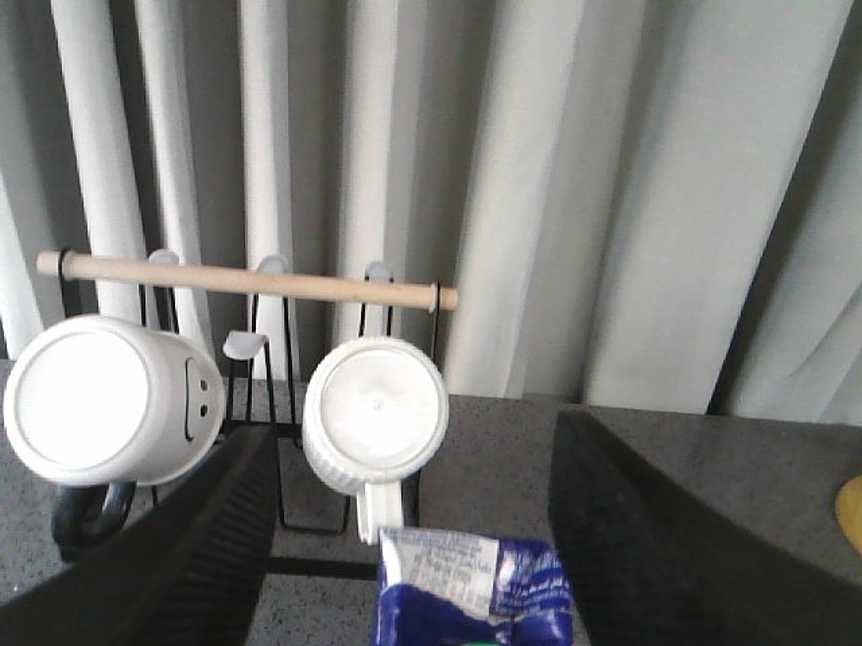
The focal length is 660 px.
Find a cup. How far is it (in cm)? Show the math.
Pixel: (375, 416)
Opposite edges: (338, 490), (407, 343)
Apparent size = √((407 - 338)² + (490 - 343)²) = 162 px
Real size ≈ 8.4 cm
Depth = focal length · real size / apparent size = 660 · 8.4 / 162 = 34.2 cm
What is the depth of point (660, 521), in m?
0.078
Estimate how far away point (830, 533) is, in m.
0.491
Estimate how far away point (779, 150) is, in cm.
48.8
